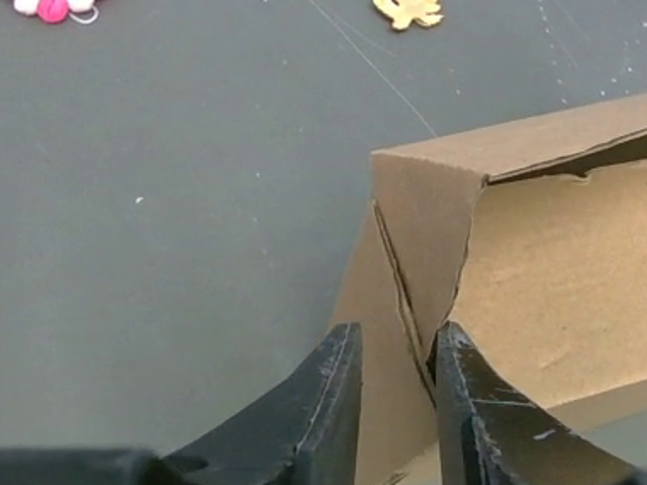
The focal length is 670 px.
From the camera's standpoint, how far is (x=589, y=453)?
75 mm

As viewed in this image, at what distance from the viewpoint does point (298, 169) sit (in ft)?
1.23

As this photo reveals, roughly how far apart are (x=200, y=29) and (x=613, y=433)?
1.077ft

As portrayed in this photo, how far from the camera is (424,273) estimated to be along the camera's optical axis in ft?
0.50

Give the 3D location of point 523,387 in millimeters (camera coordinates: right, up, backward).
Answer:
(47, -34, -153)

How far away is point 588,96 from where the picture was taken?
423mm

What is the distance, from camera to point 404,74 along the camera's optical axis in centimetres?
41.3

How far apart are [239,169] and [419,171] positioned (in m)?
0.23

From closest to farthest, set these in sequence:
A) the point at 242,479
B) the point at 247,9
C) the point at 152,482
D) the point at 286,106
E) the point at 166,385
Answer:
the point at 152,482
the point at 242,479
the point at 166,385
the point at 286,106
the point at 247,9

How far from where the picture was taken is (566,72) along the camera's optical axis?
0.43 meters

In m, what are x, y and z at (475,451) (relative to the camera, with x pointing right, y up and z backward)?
(0.019, -0.026, -0.080)

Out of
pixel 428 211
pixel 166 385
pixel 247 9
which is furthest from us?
pixel 247 9

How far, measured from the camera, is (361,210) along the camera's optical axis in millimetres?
369

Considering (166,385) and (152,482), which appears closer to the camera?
(152,482)

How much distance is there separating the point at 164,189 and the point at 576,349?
25.6cm

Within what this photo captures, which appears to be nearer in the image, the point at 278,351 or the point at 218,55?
the point at 278,351

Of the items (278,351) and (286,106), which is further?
(286,106)

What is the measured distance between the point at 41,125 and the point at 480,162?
29.7 centimetres

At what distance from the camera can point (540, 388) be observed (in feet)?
0.50

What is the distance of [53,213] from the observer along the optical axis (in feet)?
1.15

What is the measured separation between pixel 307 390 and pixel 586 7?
44.4cm

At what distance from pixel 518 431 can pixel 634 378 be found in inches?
3.47

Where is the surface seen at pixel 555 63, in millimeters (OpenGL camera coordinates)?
(155, 119, -431)
